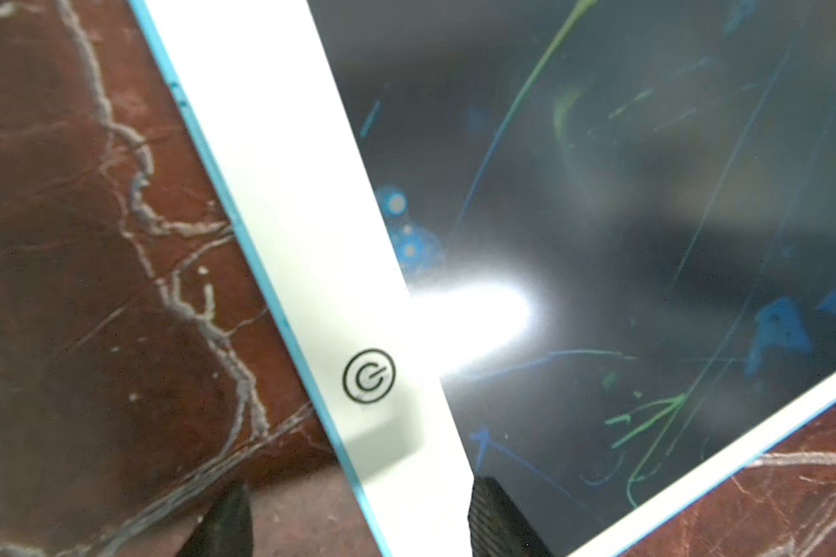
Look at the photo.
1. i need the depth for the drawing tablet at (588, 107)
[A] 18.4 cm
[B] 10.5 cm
B
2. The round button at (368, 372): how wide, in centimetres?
1.3 cm
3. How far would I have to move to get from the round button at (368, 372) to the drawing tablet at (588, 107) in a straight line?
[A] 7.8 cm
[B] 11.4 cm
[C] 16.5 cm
A
